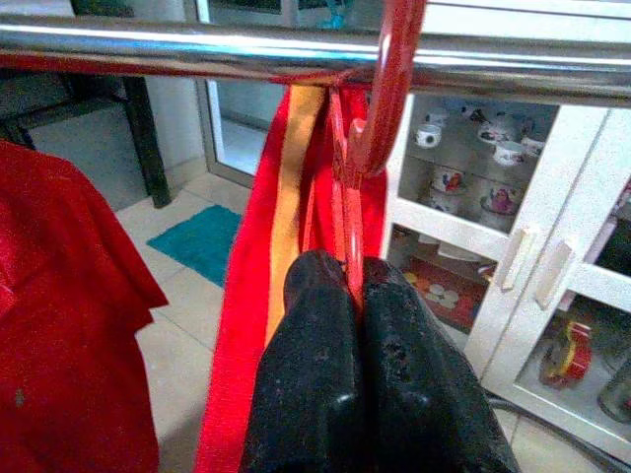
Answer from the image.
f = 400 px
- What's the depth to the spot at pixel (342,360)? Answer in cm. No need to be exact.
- 6 centimeters
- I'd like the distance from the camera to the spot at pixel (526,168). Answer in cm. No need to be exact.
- 67 centimeters
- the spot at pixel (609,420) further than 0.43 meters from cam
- yes
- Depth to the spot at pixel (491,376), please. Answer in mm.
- 812 millimeters
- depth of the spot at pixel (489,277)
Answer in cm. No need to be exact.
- 77 centimeters
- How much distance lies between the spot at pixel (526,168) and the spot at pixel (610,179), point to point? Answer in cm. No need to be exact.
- 13 centimeters
